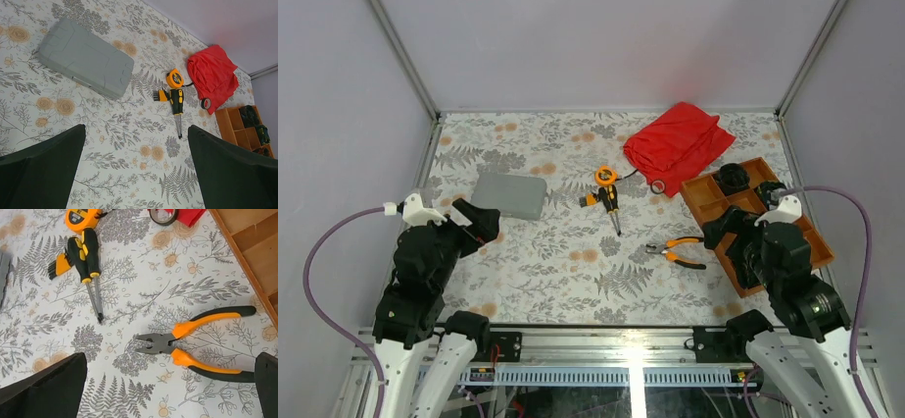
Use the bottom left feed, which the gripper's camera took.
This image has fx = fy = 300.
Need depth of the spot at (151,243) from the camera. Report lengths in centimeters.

About 44.6 centimeters.

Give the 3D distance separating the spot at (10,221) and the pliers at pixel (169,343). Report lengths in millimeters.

Roughly 450 millimeters in a straight line.

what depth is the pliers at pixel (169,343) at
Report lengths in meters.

That's 0.380 meters.

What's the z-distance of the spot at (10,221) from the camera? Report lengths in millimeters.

Estimated at 630 millimeters.

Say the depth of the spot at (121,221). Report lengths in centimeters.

The spot at (121,221) sits about 48.6 centimeters away.

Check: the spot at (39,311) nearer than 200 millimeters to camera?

no

